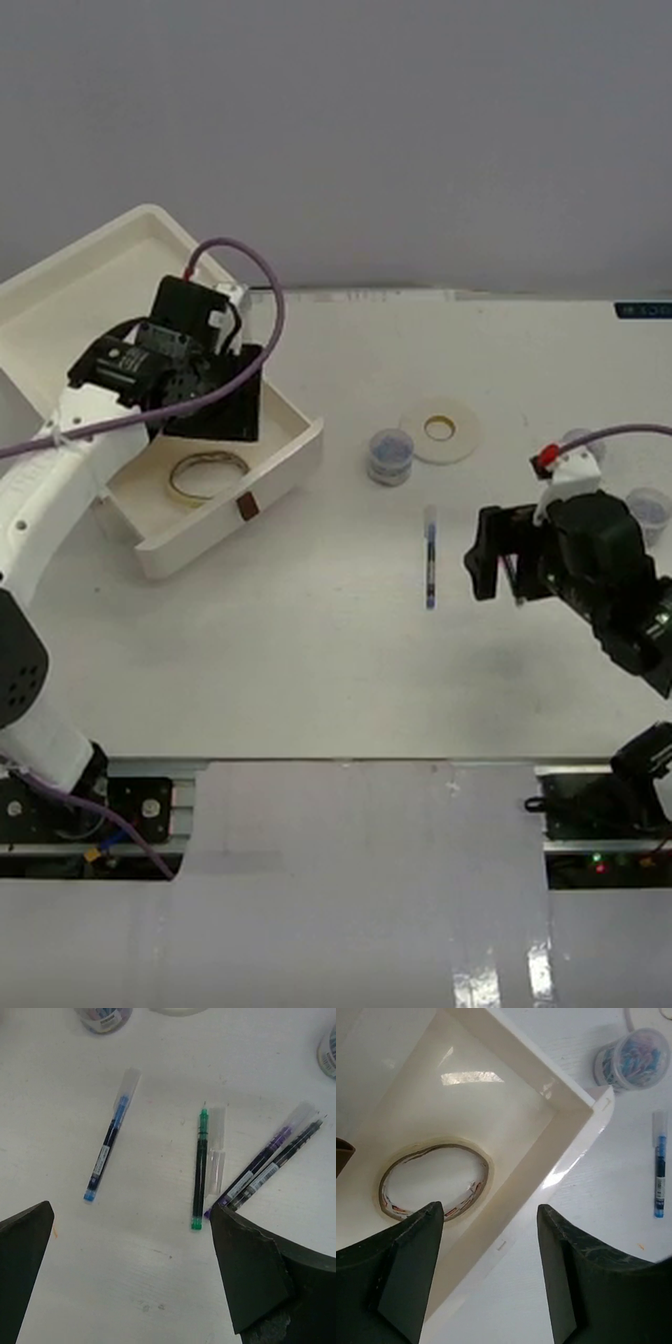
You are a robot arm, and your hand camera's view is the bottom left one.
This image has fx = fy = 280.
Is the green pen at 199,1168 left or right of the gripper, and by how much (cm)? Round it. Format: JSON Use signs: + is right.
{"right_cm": 6}
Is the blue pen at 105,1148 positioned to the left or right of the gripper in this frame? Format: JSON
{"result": "left"}
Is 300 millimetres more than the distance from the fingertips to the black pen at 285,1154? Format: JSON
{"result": true}
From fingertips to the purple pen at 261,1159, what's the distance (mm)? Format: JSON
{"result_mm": 159}
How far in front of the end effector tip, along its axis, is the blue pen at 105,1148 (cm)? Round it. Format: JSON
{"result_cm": 12}
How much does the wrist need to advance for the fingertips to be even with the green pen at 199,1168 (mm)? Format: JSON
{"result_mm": 92}
